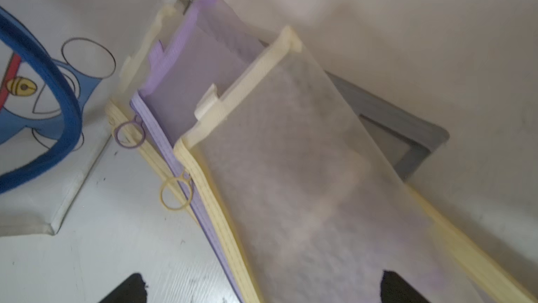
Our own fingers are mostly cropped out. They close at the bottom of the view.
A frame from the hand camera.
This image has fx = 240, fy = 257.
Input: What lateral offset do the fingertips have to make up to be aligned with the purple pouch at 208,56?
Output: 4.0 cm to the left.
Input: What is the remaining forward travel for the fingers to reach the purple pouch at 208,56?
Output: 13.2 cm.
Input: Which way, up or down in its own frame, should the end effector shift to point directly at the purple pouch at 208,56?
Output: Up.
